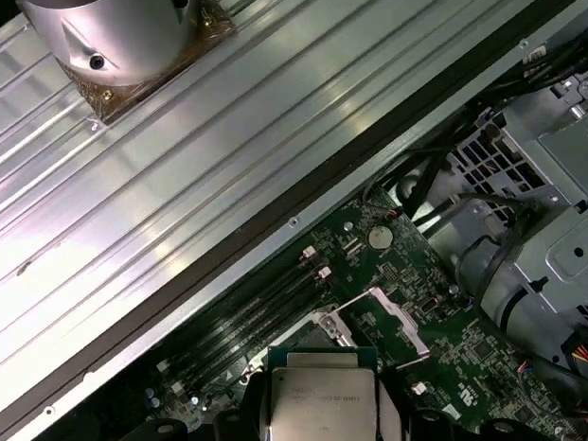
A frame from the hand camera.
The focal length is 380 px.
camera to the ribbed worktop located at [182, 184] distance pls
[A] 0.36 metres [B] 0.23 metres
Answer: A
camera to point [24, 268] distance pls
[A] 0.16 metres [B] 0.35 metres [C] 0.24 metres [D] 0.11 metres
Answer: B
camera to point [280, 60] distance pls
[A] 0.37 metres [B] 0.56 metres
Answer: A
camera to point [294, 180] distance pls
[A] 0.35 metres [B] 0.56 metres [C] 1.42 metres [D] 0.89 metres
Answer: A
camera to point [496, 205] distance pls
[A] 0.18 metres [B] 0.55 metres [C] 0.31 metres
Answer: C
camera to point [546, 288] distance pls
[A] 0.23 metres [B] 0.13 metres
Answer: A
At what distance from the camera does point [304, 314] appear?
[A] 0.54 metres [B] 0.18 metres [C] 0.31 metres [D] 0.93 metres
Answer: C
